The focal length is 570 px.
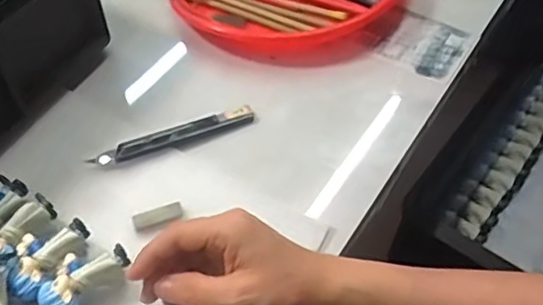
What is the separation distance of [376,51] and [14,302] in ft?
1.234

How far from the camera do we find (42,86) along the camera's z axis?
472 mm

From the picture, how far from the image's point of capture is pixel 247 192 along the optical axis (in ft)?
1.460

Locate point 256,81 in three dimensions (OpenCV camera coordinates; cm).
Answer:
(-1.5, -6.6, 52.1)

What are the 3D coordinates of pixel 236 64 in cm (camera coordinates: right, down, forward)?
(-3.4, -8.4, 53.5)

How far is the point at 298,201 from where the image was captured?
17.41 inches

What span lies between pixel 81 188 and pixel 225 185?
0.112m

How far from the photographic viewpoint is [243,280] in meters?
0.340

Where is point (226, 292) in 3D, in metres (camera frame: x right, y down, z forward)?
(-0.027, 0.083, 0.338)

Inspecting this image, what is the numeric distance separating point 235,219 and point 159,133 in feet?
0.473

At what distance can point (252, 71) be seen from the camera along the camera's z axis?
0.530 m

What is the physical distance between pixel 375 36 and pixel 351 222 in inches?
8.14

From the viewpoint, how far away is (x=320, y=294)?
0.347 m

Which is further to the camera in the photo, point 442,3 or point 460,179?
point 460,179

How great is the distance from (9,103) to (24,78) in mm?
25

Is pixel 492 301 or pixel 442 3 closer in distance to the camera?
pixel 492 301

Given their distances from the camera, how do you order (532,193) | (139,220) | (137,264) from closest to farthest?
(137,264) < (139,220) < (532,193)

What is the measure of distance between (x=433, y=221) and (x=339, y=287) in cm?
34.8

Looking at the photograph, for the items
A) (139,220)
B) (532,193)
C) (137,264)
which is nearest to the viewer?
(137,264)

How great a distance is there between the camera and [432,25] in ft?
1.851

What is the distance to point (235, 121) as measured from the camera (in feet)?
1.574

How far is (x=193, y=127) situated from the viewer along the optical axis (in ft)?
1.535

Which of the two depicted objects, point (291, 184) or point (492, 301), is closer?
point (492, 301)
